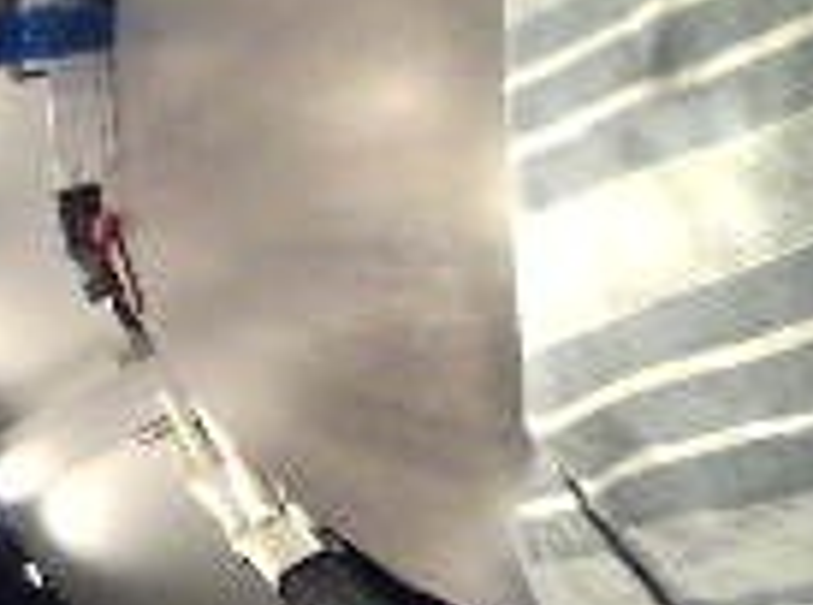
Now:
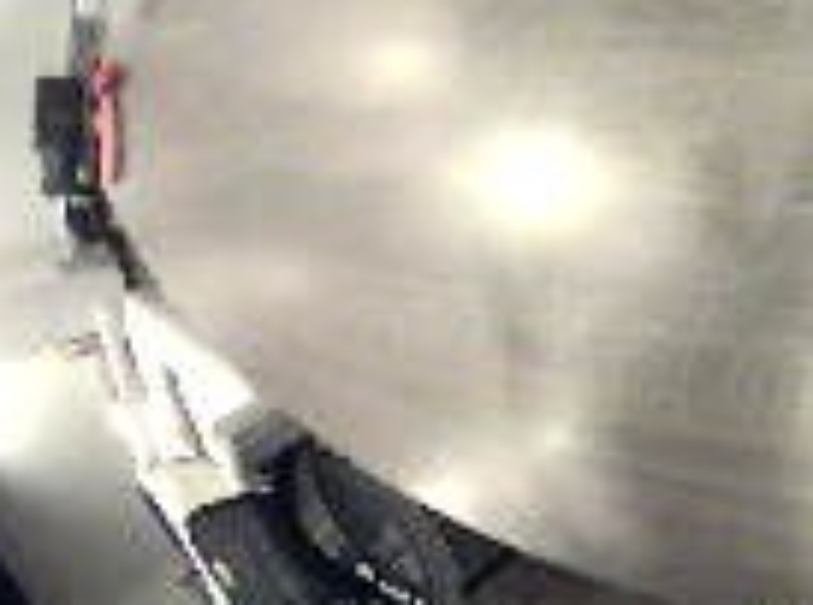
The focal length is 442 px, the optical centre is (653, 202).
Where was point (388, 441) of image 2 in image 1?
[378, 544]
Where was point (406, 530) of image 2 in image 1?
hidden
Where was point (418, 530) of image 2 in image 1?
hidden
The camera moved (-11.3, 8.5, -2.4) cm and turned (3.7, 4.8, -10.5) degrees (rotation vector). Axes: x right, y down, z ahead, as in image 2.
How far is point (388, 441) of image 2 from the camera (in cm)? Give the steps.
In image 1: (378, 544)
Lens distortion: too large to triangulate
Depth by eye ≈ 24.7 cm
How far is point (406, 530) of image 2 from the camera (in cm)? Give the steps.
In image 1: hidden, so can't triangulate
Depth by eye ≈ 79.5 cm
